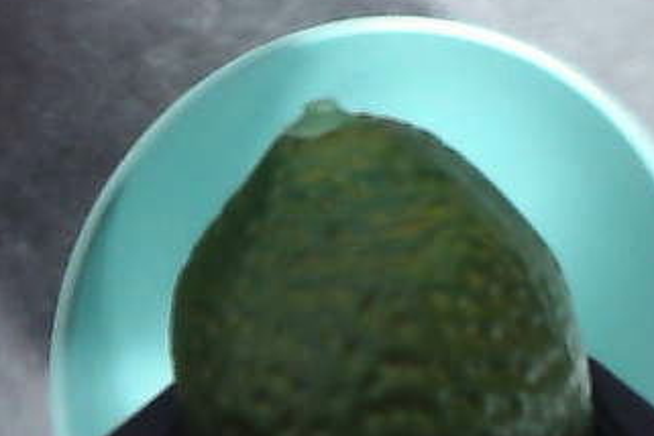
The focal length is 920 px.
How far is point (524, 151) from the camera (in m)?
0.20
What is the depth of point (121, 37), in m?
0.21
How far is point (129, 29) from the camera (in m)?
0.21
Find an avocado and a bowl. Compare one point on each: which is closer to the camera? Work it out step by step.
Avocado: at (377, 353), depth ≈ 9.7 cm
Bowl: at (573, 159), depth ≈ 19.3 cm
Comparison: 9.7 < 19.3
Answer: avocado
